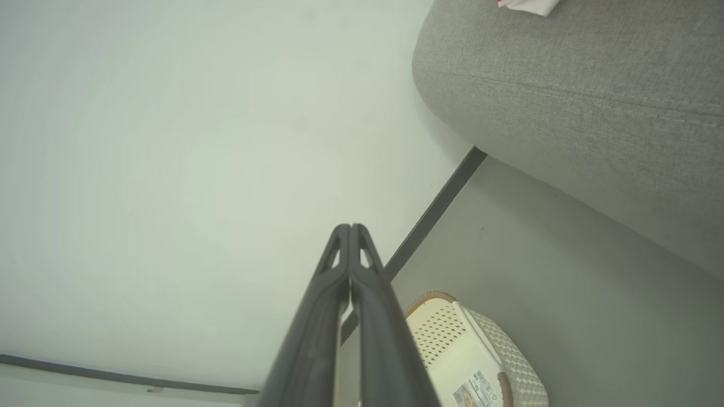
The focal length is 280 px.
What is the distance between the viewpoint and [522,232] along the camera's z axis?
0.535 meters

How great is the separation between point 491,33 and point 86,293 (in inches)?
36.55

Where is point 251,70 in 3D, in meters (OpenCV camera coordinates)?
(-0.188, -0.259, 0.462)

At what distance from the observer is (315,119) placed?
53.2 cm

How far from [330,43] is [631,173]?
45.7 centimetres

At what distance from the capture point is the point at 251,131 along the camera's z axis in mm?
520

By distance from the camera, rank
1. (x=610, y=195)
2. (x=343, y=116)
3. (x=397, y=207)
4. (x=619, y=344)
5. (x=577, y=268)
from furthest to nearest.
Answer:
1. (x=397, y=207)
2. (x=343, y=116)
3. (x=577, y=268)
4. (x=619, y=344)
5. (x=610, y=195)

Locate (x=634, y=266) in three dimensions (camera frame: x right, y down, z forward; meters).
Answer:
(0.375, 0.059, 0.372)

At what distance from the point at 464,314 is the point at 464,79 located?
0.996ft

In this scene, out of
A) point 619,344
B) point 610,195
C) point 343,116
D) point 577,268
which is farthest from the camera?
point 343,116

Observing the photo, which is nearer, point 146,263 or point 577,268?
point 577,268

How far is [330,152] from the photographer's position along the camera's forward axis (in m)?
0.574

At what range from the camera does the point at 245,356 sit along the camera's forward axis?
0.878 metres

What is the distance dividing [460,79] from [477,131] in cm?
8.2

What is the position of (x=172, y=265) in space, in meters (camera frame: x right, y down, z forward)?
(-0.451, 0.098, 0.648)

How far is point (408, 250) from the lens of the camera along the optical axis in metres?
0.774

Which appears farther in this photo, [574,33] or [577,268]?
[577,268]

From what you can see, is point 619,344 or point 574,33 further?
point 619,344

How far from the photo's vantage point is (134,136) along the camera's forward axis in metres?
0.474

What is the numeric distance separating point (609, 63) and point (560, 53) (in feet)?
0.128

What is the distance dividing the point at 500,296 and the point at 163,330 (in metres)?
0.862

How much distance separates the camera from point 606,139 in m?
0.177

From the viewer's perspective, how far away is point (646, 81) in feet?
0.467
